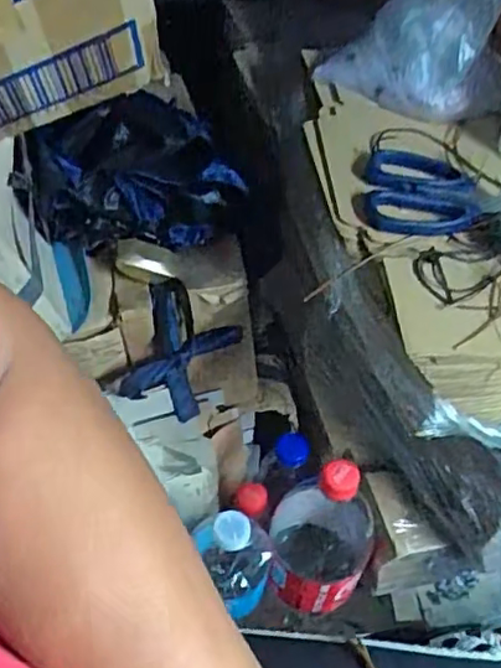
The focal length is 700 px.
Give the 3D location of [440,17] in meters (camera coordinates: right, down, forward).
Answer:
(0.142, -0.234, 0.547)

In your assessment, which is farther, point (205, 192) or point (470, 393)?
point (205, 192)

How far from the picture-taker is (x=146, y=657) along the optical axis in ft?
0.748

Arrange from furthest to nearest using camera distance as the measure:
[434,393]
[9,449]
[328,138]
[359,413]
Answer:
[359,413] > [328,138] > [434,393] > [9,449]

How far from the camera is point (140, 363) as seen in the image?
0.591 meters

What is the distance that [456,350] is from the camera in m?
0.422

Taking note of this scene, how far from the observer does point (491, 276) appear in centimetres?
46.2

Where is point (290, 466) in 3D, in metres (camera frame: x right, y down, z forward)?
(0.040, 0.132, 0.680)

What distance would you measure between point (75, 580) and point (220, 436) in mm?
441

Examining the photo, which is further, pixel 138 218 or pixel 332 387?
pixel 332 387

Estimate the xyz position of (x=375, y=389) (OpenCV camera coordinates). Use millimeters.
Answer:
(105, 49, 589)

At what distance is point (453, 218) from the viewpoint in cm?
48.7

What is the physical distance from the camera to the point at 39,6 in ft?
1.296

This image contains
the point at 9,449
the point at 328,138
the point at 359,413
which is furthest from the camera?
the point at 359,413

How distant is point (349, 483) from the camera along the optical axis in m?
0.540

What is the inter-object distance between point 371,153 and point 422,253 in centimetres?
10.7

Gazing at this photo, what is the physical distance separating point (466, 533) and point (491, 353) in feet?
0.769

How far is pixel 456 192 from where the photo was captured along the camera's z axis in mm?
500

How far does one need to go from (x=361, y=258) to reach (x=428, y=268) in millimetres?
47

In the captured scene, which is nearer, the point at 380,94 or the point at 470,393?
the point at 470,393

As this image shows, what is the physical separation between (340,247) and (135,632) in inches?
12.63

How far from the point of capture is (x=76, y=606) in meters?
0.227

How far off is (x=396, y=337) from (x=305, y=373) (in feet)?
0.730
